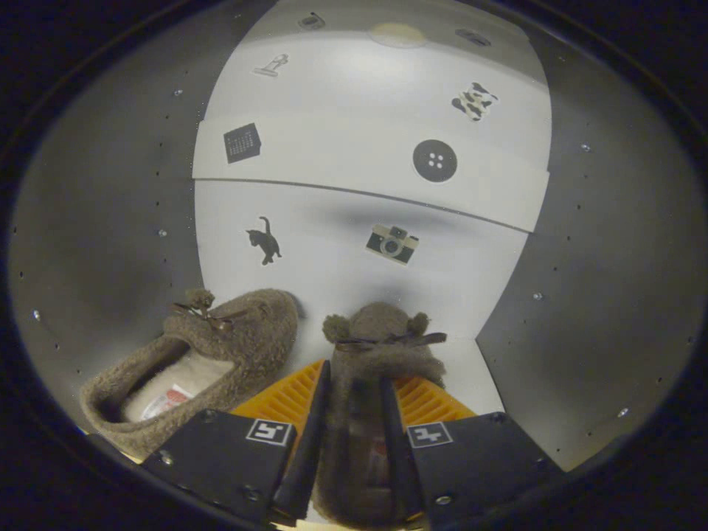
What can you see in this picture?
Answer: A pair of fuzzy brown slippers with bows and pom-poms sits in front of a white surface decorated with small dark pictures, and my black and orange gripper is around one of the slippers.
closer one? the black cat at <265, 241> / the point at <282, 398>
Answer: The point at <282, 398>
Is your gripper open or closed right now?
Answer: Partly open, around a slipper
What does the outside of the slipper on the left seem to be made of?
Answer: Fuzzy, fleece-like fabric
